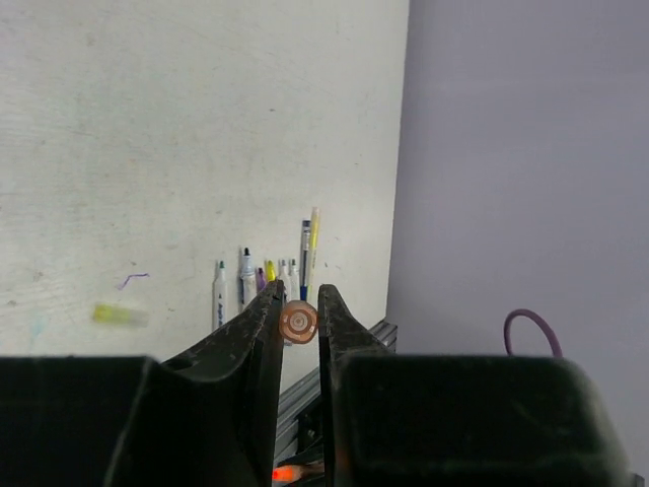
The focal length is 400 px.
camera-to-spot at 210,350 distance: 8cm.
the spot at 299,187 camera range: 48cm.
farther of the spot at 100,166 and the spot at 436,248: The spot at 436,248.
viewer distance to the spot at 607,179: 66cm.
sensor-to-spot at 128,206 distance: 29cm.
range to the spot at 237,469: 7cm.
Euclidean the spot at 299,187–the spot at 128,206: 23cm.
